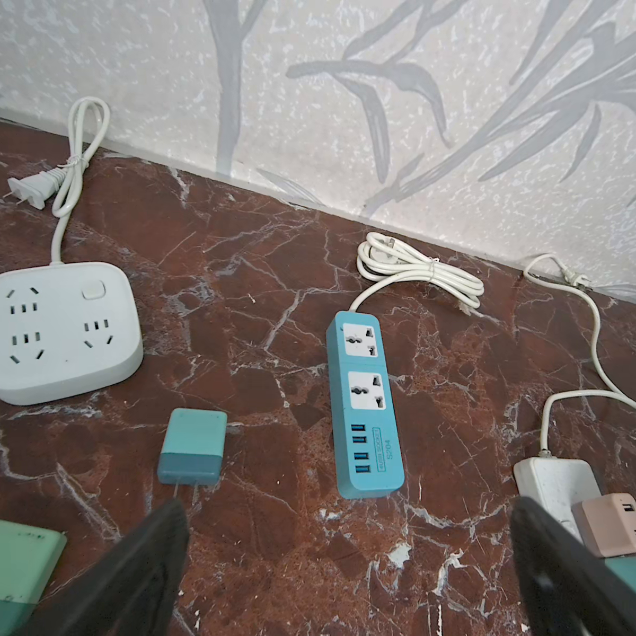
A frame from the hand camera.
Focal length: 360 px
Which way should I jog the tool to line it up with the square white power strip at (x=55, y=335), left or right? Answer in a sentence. Relative to my fingers, the square white power strip at (x=55, y=335) is on my left.
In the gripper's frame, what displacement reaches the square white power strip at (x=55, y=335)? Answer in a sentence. The TCP reaches the square white power strip at (x=55, y=335) after a tool-frame translation of 212 millimetres to the left, 41 millimetres down and 169 millimetres forward.
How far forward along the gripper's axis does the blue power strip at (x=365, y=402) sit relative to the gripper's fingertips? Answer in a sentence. Looking down the gripper's axis, the fingertips are behind the blue power strip at (x=365, y=402) by 192 millimetres.
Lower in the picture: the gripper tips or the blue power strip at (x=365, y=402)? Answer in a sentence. The gripper tips are lower in the picture.
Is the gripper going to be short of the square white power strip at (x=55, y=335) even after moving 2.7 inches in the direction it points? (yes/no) Yes
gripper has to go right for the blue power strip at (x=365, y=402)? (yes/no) Yes
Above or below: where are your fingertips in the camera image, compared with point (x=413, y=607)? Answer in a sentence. In the camera image, the fingertips are above point (x=413, y=607).
